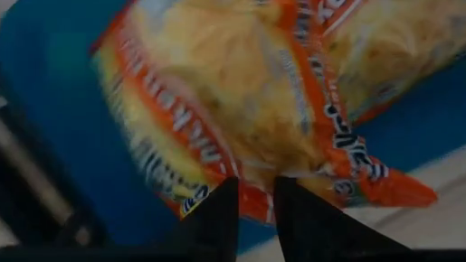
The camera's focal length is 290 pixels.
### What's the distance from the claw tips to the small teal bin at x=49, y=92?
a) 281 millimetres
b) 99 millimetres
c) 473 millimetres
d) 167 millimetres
d)

